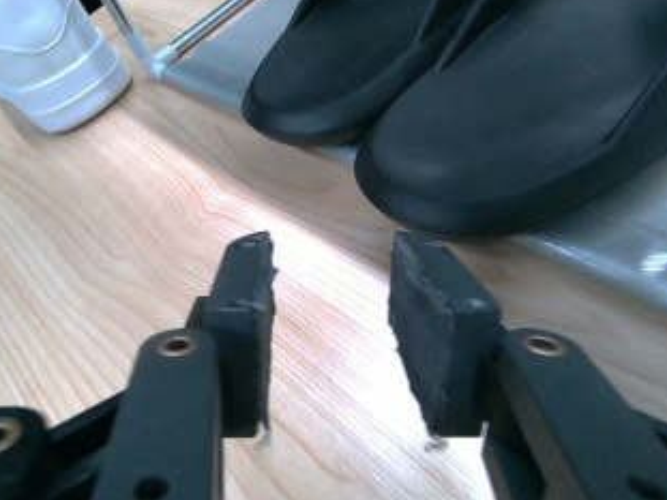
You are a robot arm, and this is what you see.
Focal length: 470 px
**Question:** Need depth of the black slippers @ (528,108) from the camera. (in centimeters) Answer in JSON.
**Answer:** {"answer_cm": 18.1}

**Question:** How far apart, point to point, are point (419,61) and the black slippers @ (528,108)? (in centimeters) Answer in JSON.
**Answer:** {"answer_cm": 5.7}

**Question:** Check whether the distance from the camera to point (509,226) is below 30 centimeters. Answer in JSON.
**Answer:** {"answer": true}

